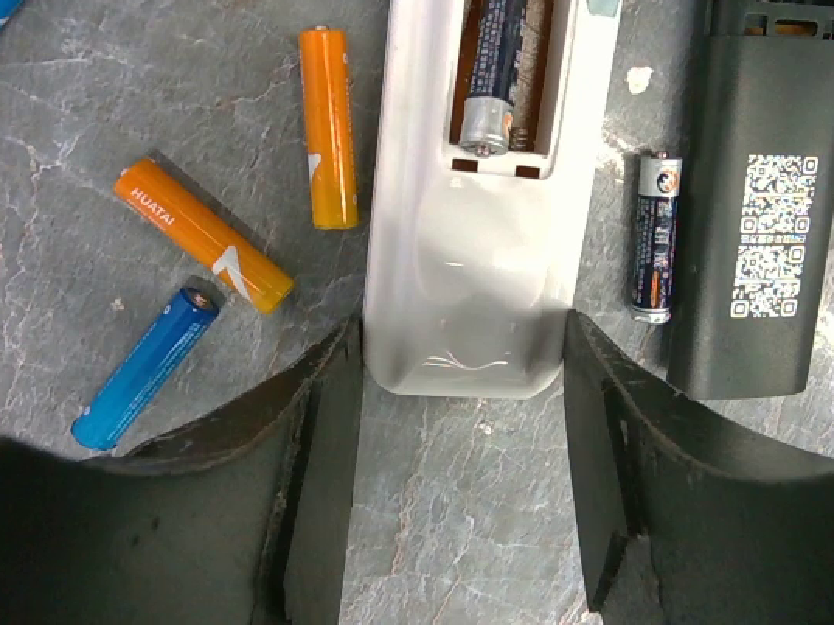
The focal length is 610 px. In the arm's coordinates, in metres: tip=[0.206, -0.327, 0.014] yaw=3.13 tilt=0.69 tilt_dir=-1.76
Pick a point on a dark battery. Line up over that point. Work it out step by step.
Dark battery: at (657, 237)
Where the gripper would land: (464, 333)
Error right in the image ≈ 0.049 m
Error up in the image ≈ 0.023 m
Image right, in the arm's axes = (cos(yaw), sin(yaw)) = (cos(3.13), sin(3.13)) = (-1.000, 0.012)
Image up, in the arm's axes = (-sin(yaw), cos(yaw)) = (-0.012, -1.000)
Move = error right × image right + error up × image up = 0.049 × (-1.000, 0.012) + 0.023 × (-0.012, -1.000) = (-0.049, -0.022) m
New position = tip + move = (0.206, -0.327) + (-0.049, -0.022) = (0.157, -0.349) m
Length of the move = √((-0.049)² + (-0.022)²) = 0.054 m
Already lined up (within 0.02 m)? 0.054 ≥ 0.02, so no
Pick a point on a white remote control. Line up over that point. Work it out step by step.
White remote control: at (465, 300)
Where the gripper would land: (464, 333)
Error right in the image ≈ 0.000 m
Error up in the image ≈ 0.010 m
Image right, in the arm's axes = (cos(yaw), sin(yaw)) = (cos(3.13), sin(3.13)) = (-1.000, 0.012)
Image up, in the arm's axes = (-sin(yaw), cos(yaw)) = (-0.012, -1.000)
Move = error right × image right + error up × image up = 0.000 × (-1.000, 0.012) + 0.010 × (-0.012, -1.000) = (0.000, -0.010) m
New position = tip + move = (0.206, -0.327) + (0.000, -0.010) = (0.206, -0.337) m
Length of the move = √(0.000² + (-0.010)²) = 0.010 m
Already lined up (within 0.02 m)? 0.010 < 0.02, so yes
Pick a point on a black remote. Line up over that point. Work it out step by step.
Black remote: at (774, 190)
Where the gripper would land: (464, 333)
Error right in the image ≈ 0.075 m
Error up in the image ≈ 0.034 m
Image right, in the arm's axes = (cos(yaw), sin(yaw)) = (cos(3.13), sin(3.13)) = (-1.000, 0.012)
Image up, in the arm's axes = (-sin(yaw), cos(yaw)) = (-0.012, -1.000)
Move = error right × image right + error up × image up = 0.075 × (-1.000, 0.012) + 0.034 × (-0.012, -1.000) = (-0.075, -0.033) m
New position = tip + move = (0.206, -0.327) + (-0.075, -0.033) = (0.131, -0.360) m
Length of the move = √((-0.075)² + (-0.033)²) = 0.082 m
Already lined up (within 0.02 m)? 0.082 ≥ 0.02, so no
